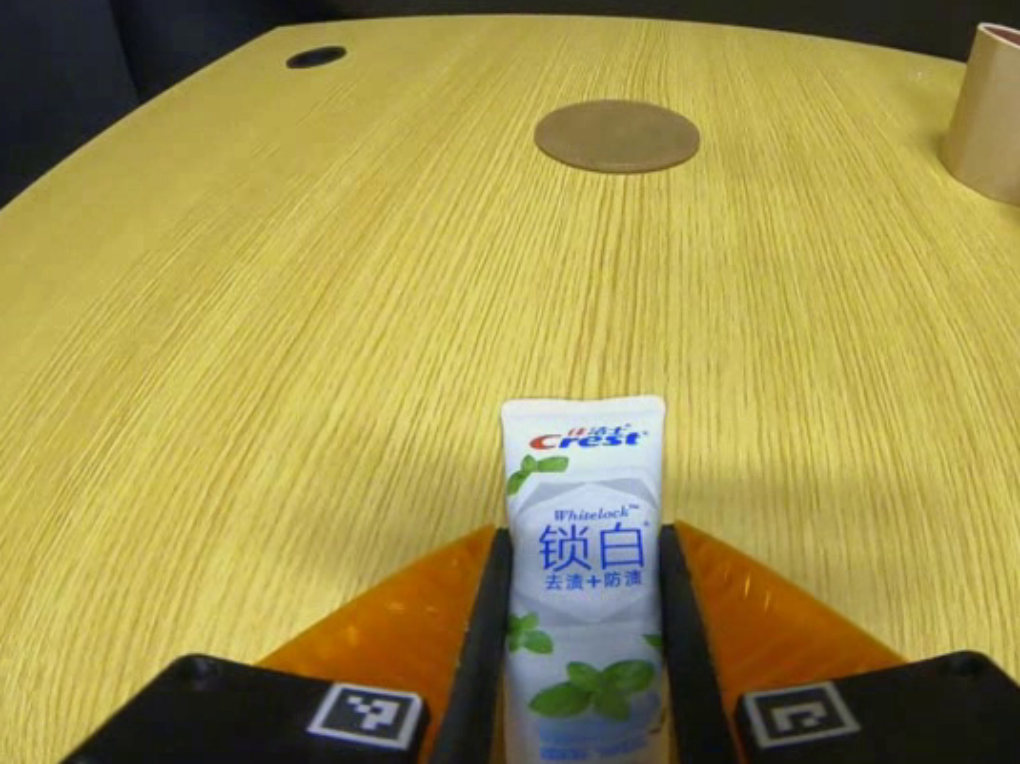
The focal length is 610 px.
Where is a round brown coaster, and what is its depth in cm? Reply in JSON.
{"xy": [616, 138], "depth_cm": 34.9}
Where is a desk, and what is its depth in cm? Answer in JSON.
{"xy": [239, 357], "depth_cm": 20.6}
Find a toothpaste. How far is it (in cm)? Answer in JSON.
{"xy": [582, 623], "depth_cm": 11.1}
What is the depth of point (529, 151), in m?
0.34
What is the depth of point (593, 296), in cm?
24.2
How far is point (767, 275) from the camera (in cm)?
25.5
